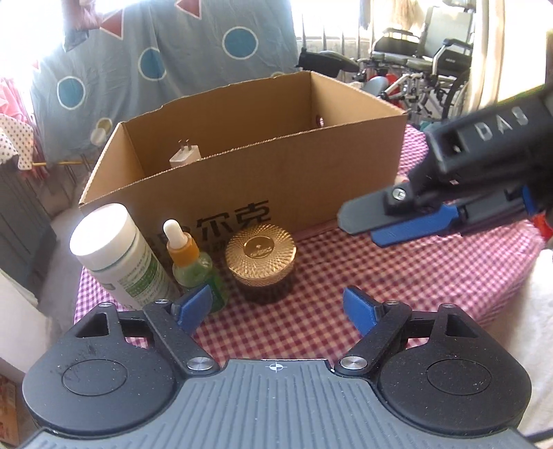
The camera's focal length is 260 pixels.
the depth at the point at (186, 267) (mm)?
167
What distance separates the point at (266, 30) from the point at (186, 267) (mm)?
1544
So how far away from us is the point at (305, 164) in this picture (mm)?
205
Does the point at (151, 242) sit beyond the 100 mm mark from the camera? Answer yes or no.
yes
